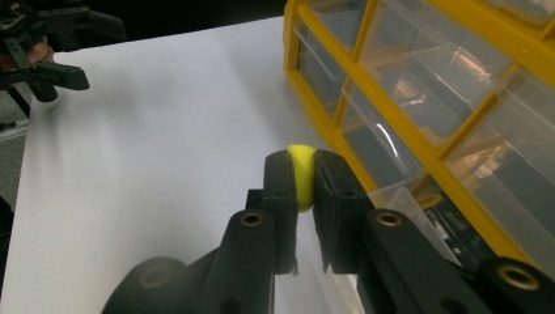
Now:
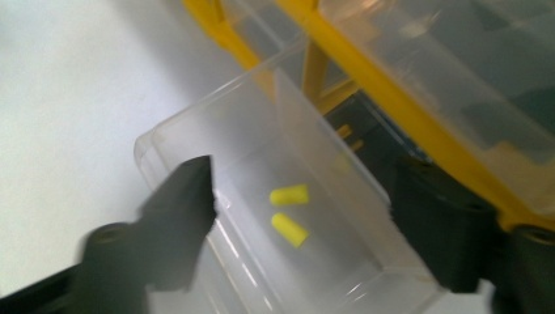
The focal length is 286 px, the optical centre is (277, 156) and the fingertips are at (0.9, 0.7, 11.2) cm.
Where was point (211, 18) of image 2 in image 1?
[327, 124]
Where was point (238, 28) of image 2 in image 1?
[348, 137]
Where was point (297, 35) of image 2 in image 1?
[418, 170]
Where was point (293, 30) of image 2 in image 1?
[416, 166]
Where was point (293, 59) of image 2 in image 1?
[412, 182]
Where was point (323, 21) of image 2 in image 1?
[445, 169]
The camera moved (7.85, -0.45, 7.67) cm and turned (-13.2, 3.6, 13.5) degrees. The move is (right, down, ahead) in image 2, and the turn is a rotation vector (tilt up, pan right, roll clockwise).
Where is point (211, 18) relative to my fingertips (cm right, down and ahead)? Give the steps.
Match in image 1: (327, 124)
Lens distortion: small
Corrected for the turn = (327, 124) rotated by (13.2, -3.6, -13.5) degrees = (294, 46)
Shift in x = 294 - 211 = 83 px
Pixels from centre = 294 - 277 = 17 px
Depth = (focal length * move right - pixels from centre * move ahead) / shift = (286 * 7.85 - 17 * 7.67) / 83 = (2245.1 - 130.39) / 83 = 2114.71 / 83 = 25.5 cm
Right of the camera = (x - centre x) * depth / focal length = (211 - 277) * 25.5 / 286 = -5.9 cm
Down from the camera = (y - centre y) * depth / focal length = (18 - 156) * 25.5 / 286 = -12.3 cm
Offset = (right, down, depth) - fingertips = (-5.9, -12.3, 25.5) - (0.9, 0.7, 11.2) = (-6.8, -13.0, 14.3) cm
If I closed now, would that point be between the fingertips? no
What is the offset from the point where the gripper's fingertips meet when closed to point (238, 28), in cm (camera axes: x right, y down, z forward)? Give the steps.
Match in image 1: (348, 137)
Lens distortion: small
Corrected for the turn = (348, 137) rotated by (13.2, -3.6, -13.5) degrees = (318, 55)
Shift in x = 318 - 238 = 80 px
Pixels from centre = 318 - 277 = 41 px
Depth = (focal length * move right - pixels from centre * move ahead) / shift = (286 * 7.85 - 41 * 7.67) / 80 = (2245.1 - 314.47) / 80 = 1930.63 / 80 = 24.1 cm
Right of the camera: about -3.3 cm
Down from the camera: about -11.0 cm
Offset = (right, down, depth) - fingertips = (-3.3, -11.0, 24.1) - (0.9, 0.7, 11.2) = (-4.2, -11.7, 12.9) cm
If I closed now, would that point be between the fingertips? no
